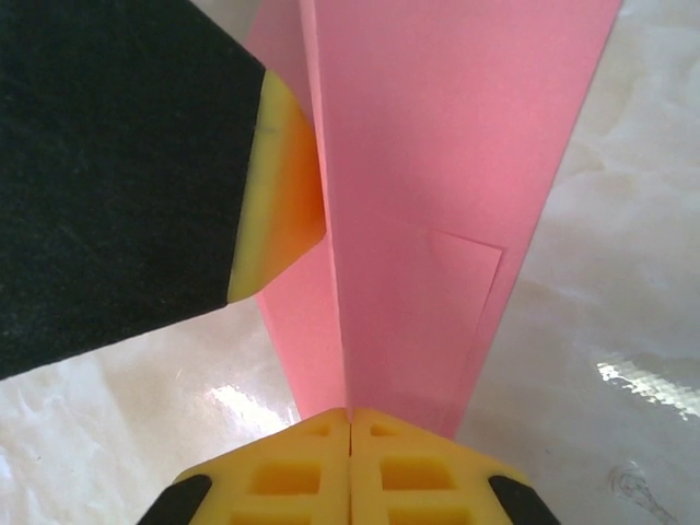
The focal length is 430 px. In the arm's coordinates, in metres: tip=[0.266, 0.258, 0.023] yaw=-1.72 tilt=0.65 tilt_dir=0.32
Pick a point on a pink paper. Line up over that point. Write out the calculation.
Pink paper: at (438, 164)
Where the gripper would land: (370, 416)
Gap right in the image ≈ 0.018 m
Gap up in the image ≈ 0.060 m
Image right, in the arm's axes = (cos(yaw), sin(yaw)) = (cos(-1.72), sin(-1.72)) = (-0.149, -0.989)
Image up, in the arm's axes = (-sin(yaw), cos(yaw)) = (0.989, -0.149)
Move = gap right × image right + gap up × image up = 0.018 × (-0.149, -0.989) + 0.060 × (0.989, -0.149) = (0.057, -0.027) m
New position = tip + move = (0.266, 0.258) + (0.057, -0.027) = (0.323, 0.231) m
Distance to move = √(0.057² + (-0.027)²) = 0.063 m
Lined up already (within 0.02 m)? 0.063 ≥ 0.02, so no
